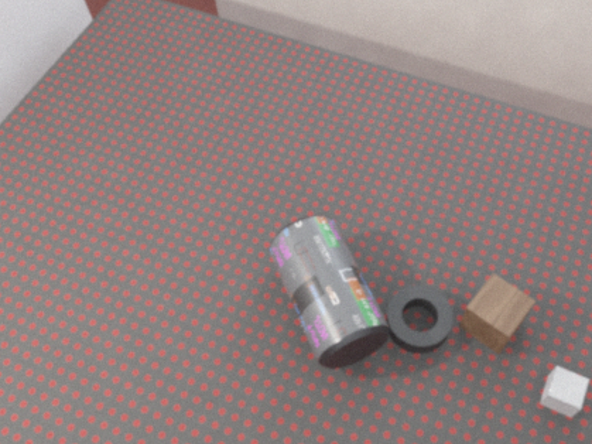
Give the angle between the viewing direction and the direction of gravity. 31°
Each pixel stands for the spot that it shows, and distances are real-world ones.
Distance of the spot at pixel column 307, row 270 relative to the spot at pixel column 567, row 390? 0.233 m
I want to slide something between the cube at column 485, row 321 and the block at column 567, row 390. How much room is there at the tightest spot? 0.043 m
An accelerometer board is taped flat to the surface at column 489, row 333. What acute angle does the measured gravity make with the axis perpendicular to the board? 89°
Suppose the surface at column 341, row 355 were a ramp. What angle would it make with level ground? 89°
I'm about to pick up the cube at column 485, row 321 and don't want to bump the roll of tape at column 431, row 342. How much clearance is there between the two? 0.008 m
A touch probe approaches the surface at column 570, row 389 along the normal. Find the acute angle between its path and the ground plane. 90°
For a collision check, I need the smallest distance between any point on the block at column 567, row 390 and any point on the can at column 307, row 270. 0.136 m
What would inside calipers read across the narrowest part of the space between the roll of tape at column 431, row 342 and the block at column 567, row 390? 0.091 m
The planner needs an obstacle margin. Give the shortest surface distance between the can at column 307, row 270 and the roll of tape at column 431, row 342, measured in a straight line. 0.008 m
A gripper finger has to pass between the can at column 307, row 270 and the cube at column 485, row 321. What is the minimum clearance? 0.067 m
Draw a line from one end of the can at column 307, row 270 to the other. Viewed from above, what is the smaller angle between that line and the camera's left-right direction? 68°
